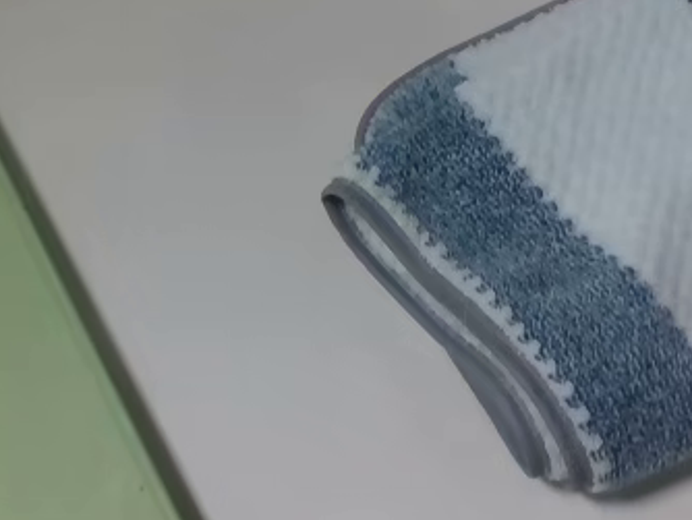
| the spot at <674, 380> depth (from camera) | 0.399 meters. |
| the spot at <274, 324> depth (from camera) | 0.491 meters. |
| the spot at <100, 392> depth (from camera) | 0.488 meters. |
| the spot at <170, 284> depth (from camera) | 0.511 meters. |
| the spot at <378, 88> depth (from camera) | 0.541 meters. |
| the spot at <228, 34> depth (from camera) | 0.576 meters. |
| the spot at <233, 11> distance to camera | 0.583 meters. |
